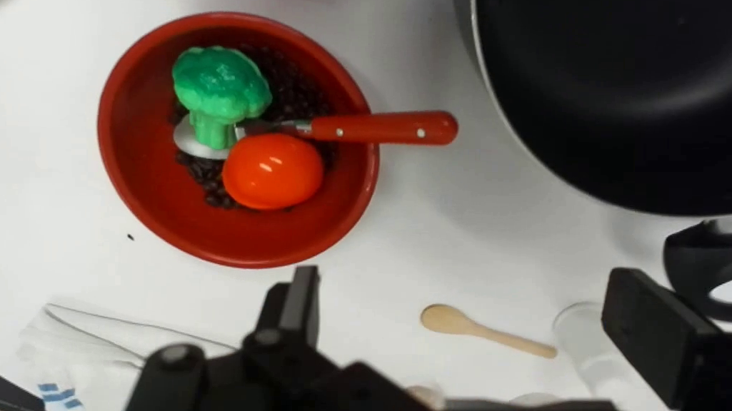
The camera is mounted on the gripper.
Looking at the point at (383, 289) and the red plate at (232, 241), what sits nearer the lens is the red plate at (232, 241).
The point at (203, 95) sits 28.8 cm from the camera.
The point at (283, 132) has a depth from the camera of 30.9 cm.
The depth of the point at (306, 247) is 33.2 cm.
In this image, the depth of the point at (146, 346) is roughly 45.8 cm.
